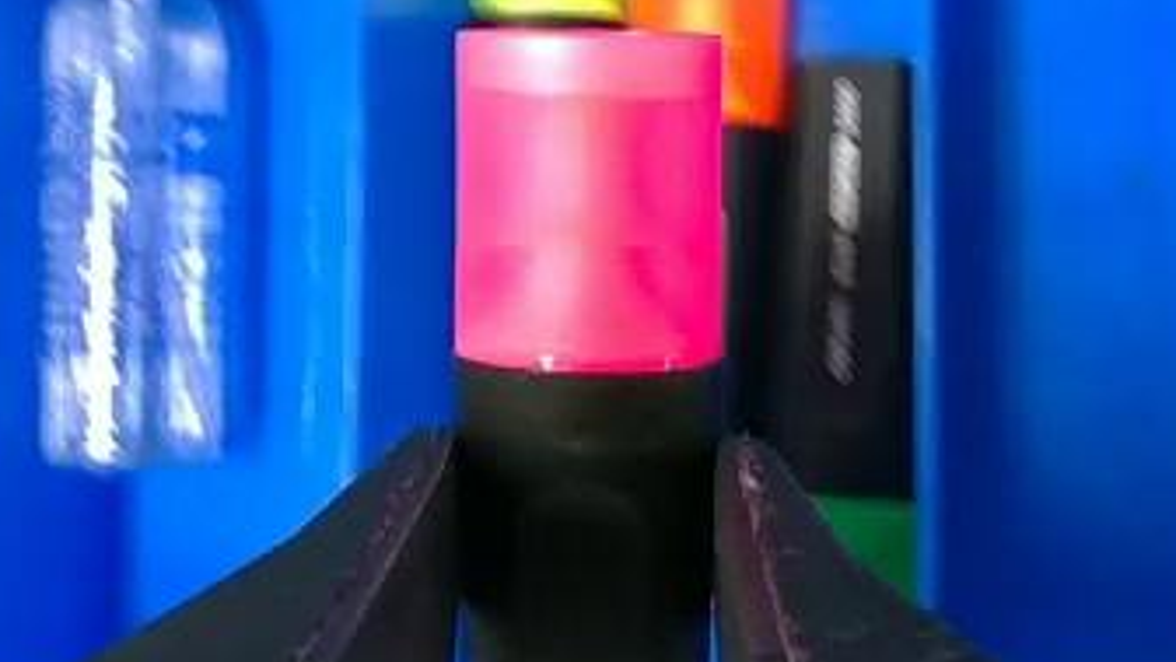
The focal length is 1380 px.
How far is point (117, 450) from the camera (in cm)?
24.7
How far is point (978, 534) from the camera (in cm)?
23.3
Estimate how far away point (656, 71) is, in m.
0.13
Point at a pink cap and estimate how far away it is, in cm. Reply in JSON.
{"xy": [582, 127], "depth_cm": 13.0}
